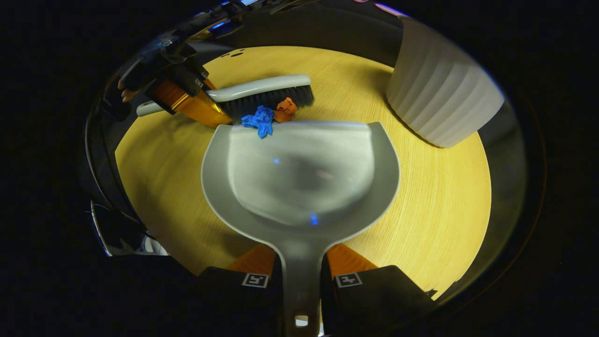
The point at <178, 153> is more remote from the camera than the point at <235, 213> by 4.7 centimeters.
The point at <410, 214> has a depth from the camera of 14.9 centimeters.
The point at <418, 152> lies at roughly 18.4 centimeters from the camera.
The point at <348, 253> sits 9.8 centimeters from the camera.
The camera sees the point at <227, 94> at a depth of 14.2 centimeters.
